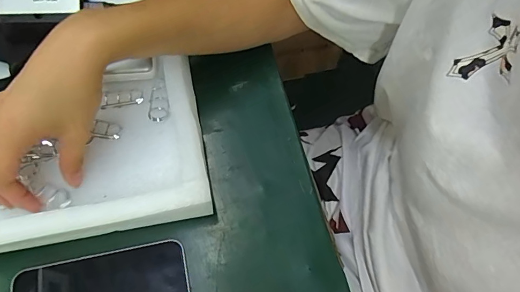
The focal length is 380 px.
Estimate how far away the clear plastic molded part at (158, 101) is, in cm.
40.4
